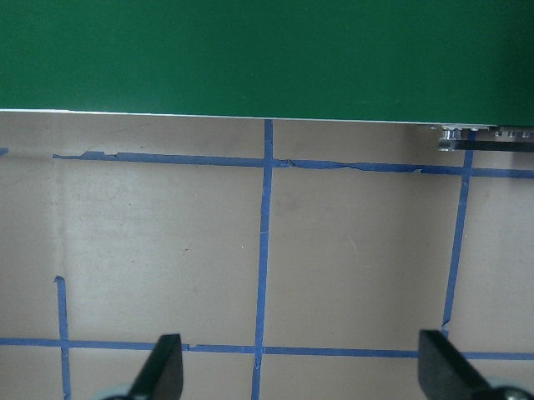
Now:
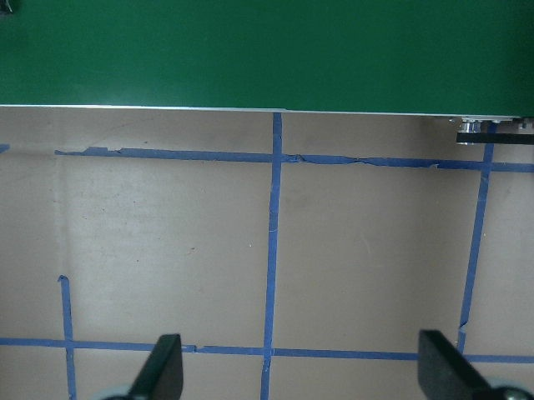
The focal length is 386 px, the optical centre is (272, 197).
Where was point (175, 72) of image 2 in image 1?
[172, 80]
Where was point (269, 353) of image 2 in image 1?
[260, 351]
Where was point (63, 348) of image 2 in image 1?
[58, 348]
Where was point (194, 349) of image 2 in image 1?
[187, 348]
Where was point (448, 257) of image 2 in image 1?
[431, 257]
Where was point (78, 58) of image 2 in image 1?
[79, 66]
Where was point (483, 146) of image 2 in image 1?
[463, 152]
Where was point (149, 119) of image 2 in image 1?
[145, 125]
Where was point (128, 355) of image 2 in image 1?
[122, 354]
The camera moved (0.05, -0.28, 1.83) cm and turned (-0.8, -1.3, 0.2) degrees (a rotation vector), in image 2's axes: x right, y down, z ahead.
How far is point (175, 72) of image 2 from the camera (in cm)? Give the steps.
Same point in image 1: (172, 80)
Lens distortion: small
Without the rotation = (172, 80) rotated by (0.8, 1.3, -0.2) degrees = (180, 75)
Disparity in x = 180 - 175 = 5 px, too small to triangulate
Depth ≈ 34.7 cm
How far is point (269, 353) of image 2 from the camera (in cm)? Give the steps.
Same point in image 1: (260, 351)
Lens distortion: small
Without the rotation = (260, 351) rotated by (0.8, 1.3, -0.2) degrees = (269, 345)
Disparity in y = 345 - 353 = -8 px, too small to triangulate
Depth ≈ 47.8 cm
